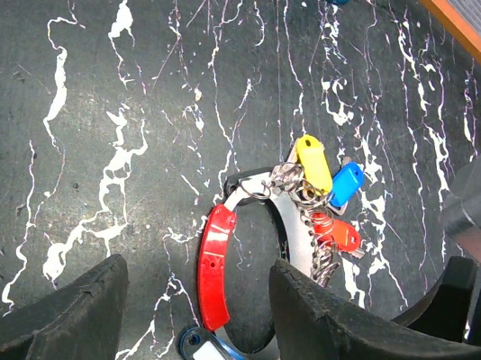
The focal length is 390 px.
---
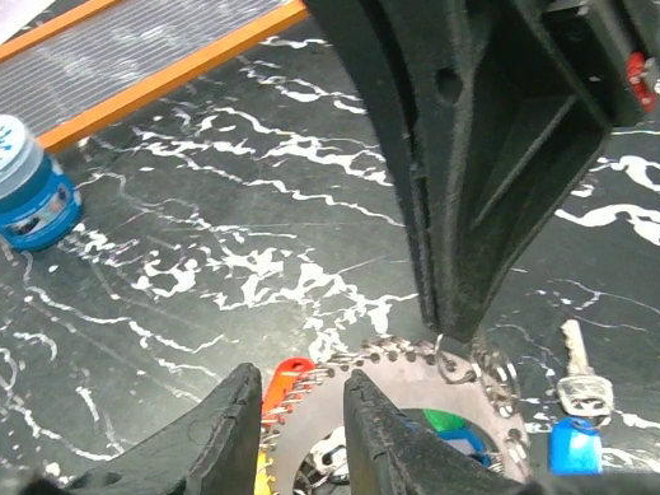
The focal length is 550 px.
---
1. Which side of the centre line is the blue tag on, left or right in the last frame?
right
